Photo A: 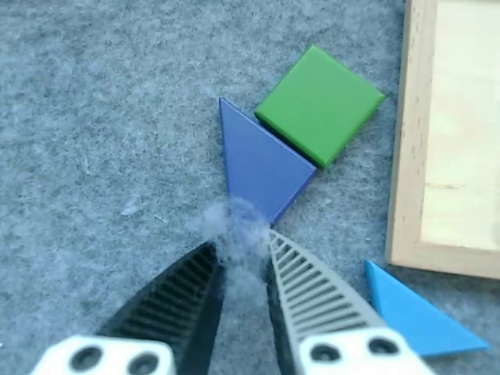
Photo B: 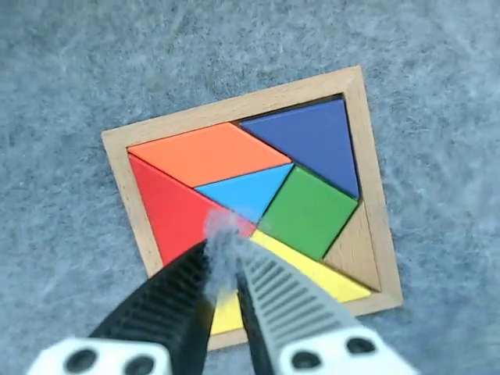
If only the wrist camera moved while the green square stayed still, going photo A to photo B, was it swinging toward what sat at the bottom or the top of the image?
the top
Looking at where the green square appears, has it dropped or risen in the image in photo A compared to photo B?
risen
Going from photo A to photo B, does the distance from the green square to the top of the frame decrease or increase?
increase
